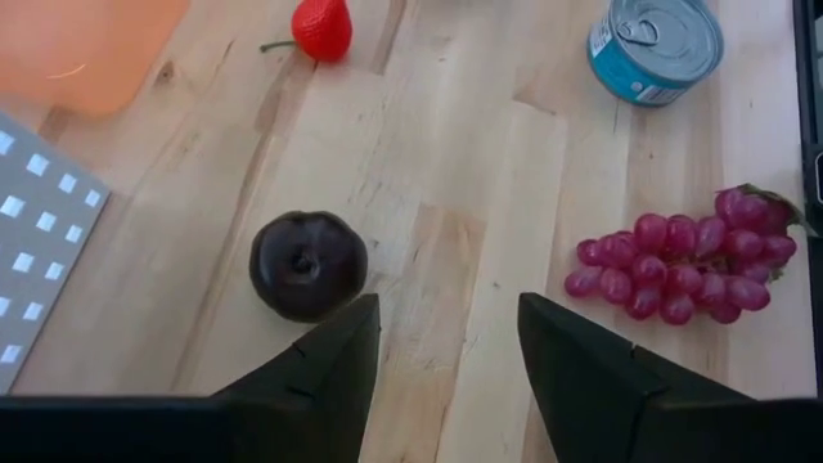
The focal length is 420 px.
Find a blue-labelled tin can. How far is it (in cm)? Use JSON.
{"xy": [653, 46], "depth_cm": 28.2}
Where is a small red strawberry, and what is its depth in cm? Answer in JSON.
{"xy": [322, 27], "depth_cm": 24.7}
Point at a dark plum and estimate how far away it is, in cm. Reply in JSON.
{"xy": [306, 265], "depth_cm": 18.6}
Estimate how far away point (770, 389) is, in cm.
25.6
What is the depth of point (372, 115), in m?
0.27
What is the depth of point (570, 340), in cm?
7.8
